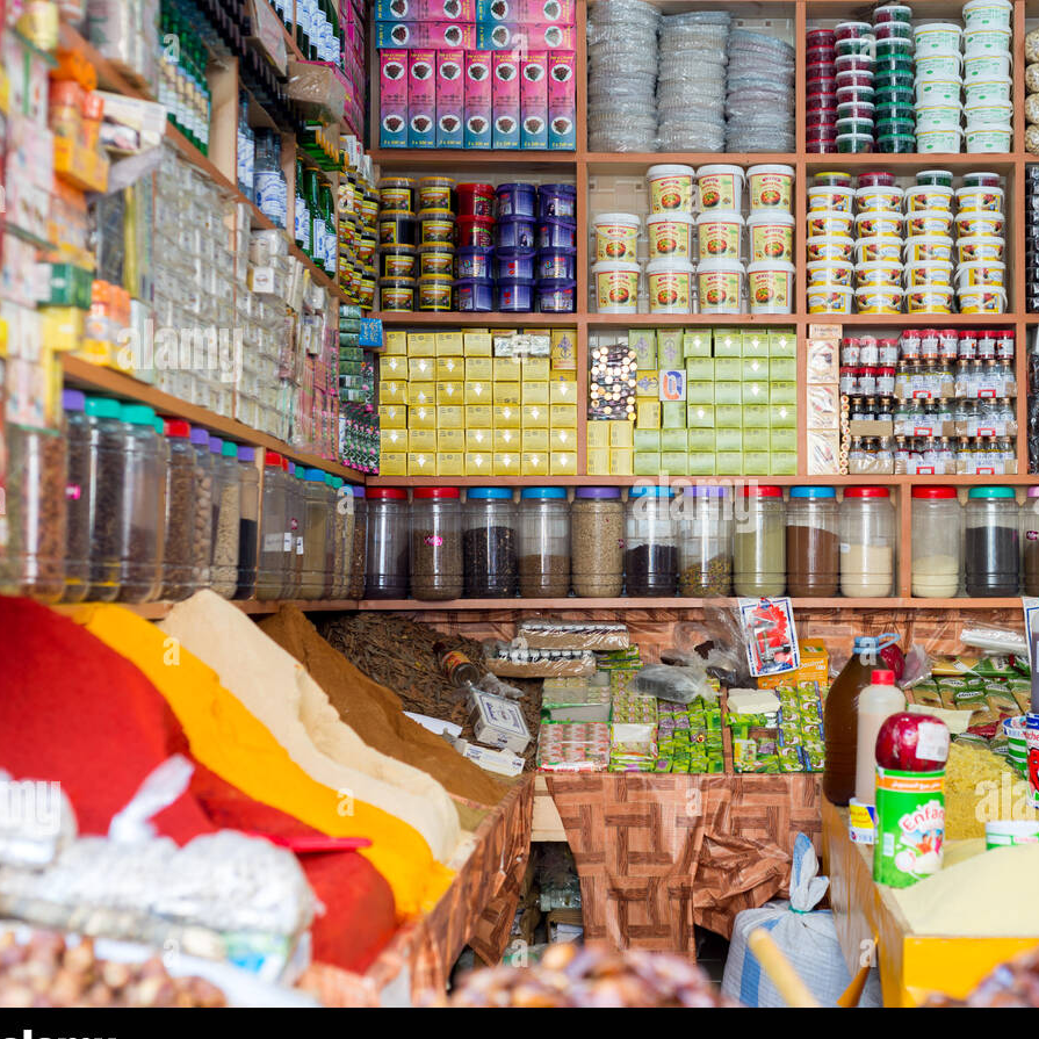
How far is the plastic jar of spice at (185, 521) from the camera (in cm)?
191.3
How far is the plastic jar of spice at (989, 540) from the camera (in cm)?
358.2
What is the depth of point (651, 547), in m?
3.602
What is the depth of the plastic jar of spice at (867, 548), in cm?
360.2
